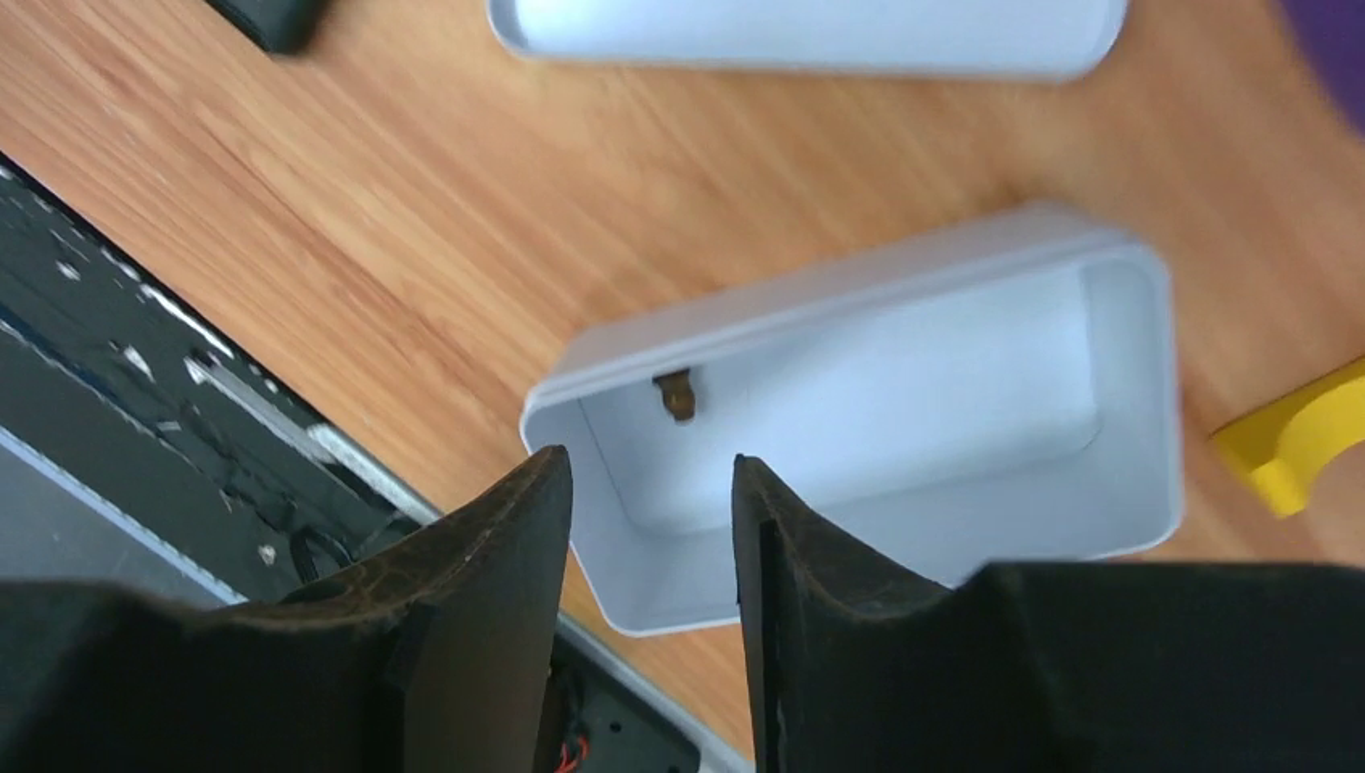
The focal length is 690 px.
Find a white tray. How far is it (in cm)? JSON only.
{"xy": [1016, 39], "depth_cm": 20.9}
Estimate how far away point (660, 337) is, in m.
0.23
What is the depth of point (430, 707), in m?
0.07
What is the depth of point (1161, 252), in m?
0.23
